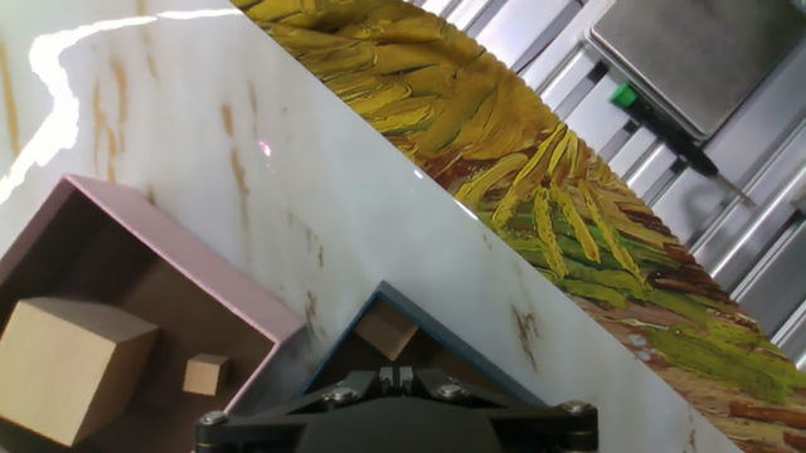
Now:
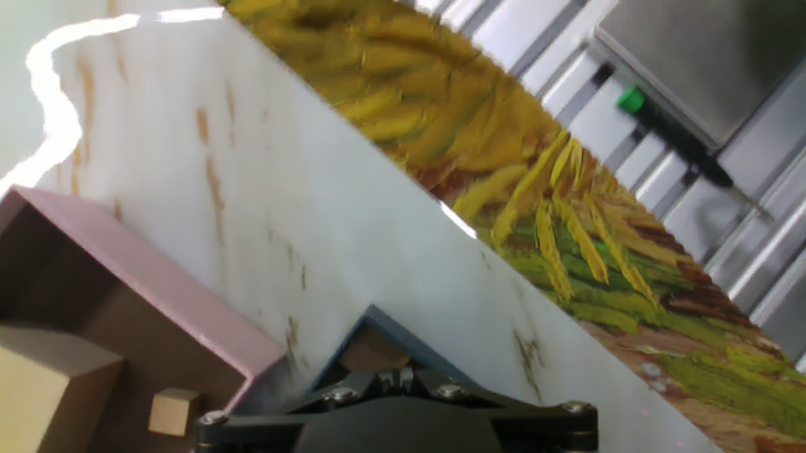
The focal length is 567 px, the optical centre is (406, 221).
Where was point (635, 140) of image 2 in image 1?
[628, 132]
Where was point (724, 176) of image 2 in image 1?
[710, 165]
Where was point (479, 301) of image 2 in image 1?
[481, 279]
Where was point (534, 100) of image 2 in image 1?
[534, 94]
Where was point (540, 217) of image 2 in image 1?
[538, 202]
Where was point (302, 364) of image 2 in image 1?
[321, 333]
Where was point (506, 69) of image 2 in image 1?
[508, 67]
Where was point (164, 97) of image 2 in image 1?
[193, 92]
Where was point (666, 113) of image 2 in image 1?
[658, 107]
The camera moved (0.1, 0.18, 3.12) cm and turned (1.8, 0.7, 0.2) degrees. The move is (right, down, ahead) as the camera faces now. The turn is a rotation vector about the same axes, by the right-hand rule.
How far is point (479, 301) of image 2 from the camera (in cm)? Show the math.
Same point in image 1: (481, 279)
Lens distortion: small
Without the rotation = (481, 279) rotated by (-1.8, -0.7, -0.2) degrees = (474, 297)
Shift in x = 474 - 479 = -5 px, too small to triangulate
Depth by eye ~ 33.2 cm
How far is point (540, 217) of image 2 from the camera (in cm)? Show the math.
Same point in image 1: (538, 202)
Lens distortion: small
Without the rotation = (538, 202) rotated by (-1.8, -0.7, -0.2) degrees = (531, 219)
Shift in x = 531 - 540 = -9 px, too small to triangulate
Depth by eye ~ 33.5 cm
